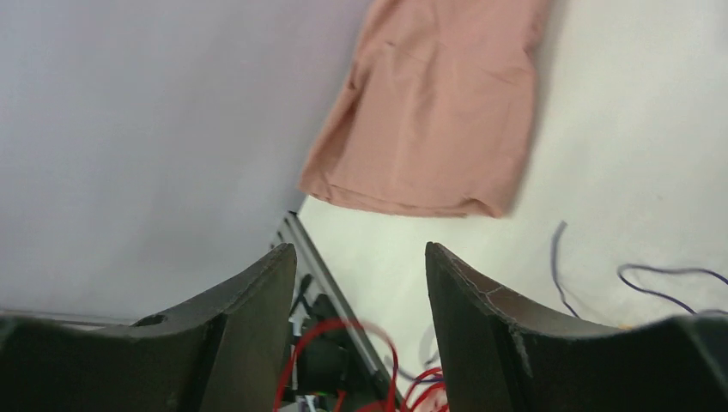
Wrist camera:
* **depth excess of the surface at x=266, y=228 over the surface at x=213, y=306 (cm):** 60.2
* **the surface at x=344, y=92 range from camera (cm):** 54.0
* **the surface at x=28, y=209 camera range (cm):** 50.7
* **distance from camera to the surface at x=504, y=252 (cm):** 31.8
